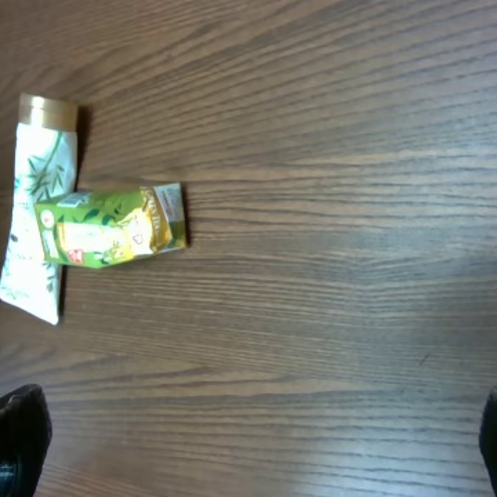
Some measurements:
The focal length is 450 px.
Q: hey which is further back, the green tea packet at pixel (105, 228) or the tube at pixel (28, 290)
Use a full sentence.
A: Of the green tea packet at pixel (105, 228) and the tube at pixel (28, 290), the camera is farther from the tube.
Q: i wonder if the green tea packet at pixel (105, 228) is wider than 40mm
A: yep
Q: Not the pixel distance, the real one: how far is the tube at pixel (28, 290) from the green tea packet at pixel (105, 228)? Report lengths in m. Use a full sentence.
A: The green tea packet at pixel (105, 228) lies at a distance from the tube at pixel (28, 290) of about 0.145m.
